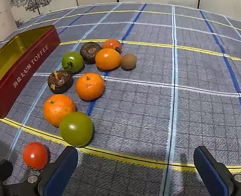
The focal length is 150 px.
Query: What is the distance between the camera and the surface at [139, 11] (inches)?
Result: 16 in
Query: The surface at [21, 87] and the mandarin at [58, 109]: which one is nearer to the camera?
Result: the mandarin at [58, 109]
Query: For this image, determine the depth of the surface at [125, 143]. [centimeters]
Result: 15 cm
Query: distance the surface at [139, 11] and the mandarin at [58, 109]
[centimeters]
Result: 41 cm
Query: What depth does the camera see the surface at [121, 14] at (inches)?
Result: 16 in
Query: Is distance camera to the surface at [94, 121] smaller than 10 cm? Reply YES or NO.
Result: NO
